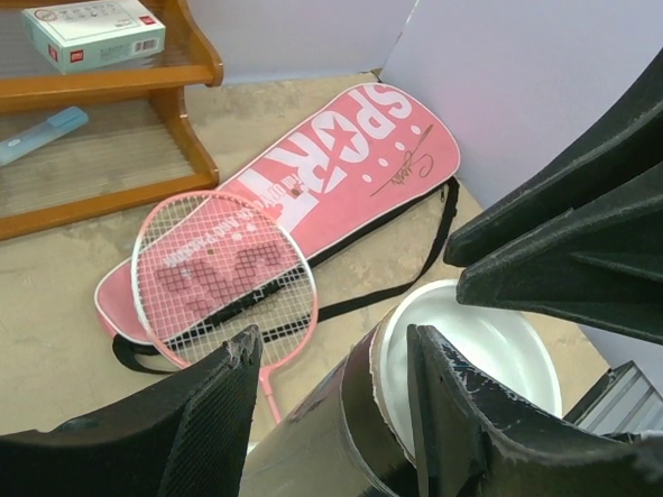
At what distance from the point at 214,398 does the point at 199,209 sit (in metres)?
0.534

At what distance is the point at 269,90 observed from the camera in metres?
0.826

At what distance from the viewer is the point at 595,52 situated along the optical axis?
0.676 metres

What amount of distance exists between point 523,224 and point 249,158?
602 millimetres

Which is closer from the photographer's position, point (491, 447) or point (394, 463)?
point (491, 447)

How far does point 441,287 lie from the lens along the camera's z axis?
15.7cm

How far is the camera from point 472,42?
32.83 inches

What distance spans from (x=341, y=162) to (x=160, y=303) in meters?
0.352

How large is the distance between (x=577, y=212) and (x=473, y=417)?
0.087m

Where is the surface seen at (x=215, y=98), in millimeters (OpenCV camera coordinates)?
(-178, -233, 767)

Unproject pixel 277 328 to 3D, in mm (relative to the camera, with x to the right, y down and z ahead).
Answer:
(-60, 91, 555)

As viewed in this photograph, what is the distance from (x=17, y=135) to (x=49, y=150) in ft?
0.127

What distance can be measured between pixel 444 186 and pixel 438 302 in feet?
2.348

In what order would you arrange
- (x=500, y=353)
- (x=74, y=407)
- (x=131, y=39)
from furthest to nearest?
(x=131, y=39) > (x=74, y=407) > (x=500, y=353)

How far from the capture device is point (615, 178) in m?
0.152

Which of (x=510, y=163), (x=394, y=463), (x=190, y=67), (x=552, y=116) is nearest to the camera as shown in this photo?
(x=394, y=463)

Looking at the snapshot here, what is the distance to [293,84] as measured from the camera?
2.818ft

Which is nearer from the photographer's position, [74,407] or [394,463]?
[394,463]

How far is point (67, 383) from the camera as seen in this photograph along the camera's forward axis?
46.9 cm

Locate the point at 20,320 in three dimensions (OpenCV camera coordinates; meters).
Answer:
(-0.299, 0.070, 0.486)

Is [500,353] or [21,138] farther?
[21,138]

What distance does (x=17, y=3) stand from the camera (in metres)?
0.506

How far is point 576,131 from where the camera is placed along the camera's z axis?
72.6 centimetres
